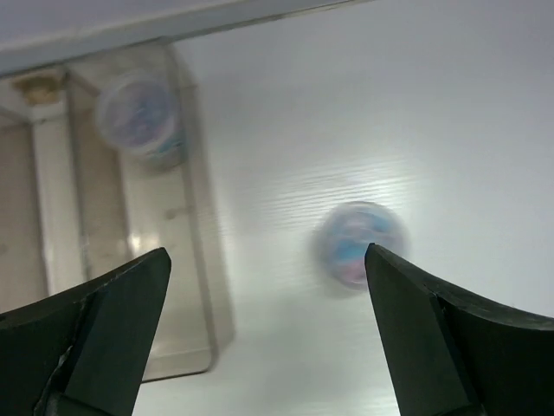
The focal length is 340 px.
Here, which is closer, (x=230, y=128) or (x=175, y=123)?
(x=175, y=123)

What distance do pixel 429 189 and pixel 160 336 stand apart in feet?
0.816

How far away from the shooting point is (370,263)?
0.145 m

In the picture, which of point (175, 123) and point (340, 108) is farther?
point (340, 108)

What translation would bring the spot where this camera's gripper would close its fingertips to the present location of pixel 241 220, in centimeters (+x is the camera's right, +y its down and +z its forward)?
(-2.5, -1.1, 13.5)

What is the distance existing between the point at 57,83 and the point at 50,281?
16.2 cm

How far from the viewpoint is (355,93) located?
0.955 ft

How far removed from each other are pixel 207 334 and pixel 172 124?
164 mm

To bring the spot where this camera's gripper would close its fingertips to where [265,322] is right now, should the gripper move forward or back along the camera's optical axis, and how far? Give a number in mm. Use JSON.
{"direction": "forward", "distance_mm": 123}

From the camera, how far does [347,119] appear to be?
0.947ft

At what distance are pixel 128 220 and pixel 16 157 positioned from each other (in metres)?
0.125

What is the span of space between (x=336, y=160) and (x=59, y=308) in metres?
0.236

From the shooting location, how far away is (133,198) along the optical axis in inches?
11.53

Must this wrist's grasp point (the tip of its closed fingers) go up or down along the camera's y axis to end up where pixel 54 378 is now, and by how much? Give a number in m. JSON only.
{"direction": "down", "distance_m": 0.017}

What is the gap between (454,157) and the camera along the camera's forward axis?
278mm

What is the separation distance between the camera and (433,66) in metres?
0.289

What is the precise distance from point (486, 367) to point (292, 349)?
22.1cm

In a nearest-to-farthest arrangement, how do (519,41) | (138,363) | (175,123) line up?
1. (138,363)
2. (175,123)
3. (519,41)

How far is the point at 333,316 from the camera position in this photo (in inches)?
10.57

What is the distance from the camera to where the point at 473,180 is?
274mm

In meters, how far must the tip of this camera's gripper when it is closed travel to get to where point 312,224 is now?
0.134

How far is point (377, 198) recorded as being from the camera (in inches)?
10.95

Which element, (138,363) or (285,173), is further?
(285,173)

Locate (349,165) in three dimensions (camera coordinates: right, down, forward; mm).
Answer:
(58, -37, 283)

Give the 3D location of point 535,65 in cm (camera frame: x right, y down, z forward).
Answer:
(21.4, -12.1, 28.2)

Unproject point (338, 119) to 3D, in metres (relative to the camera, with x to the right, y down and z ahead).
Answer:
(0.051, -0.077, 0.289)

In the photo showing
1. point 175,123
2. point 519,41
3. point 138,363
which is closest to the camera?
point 138,363
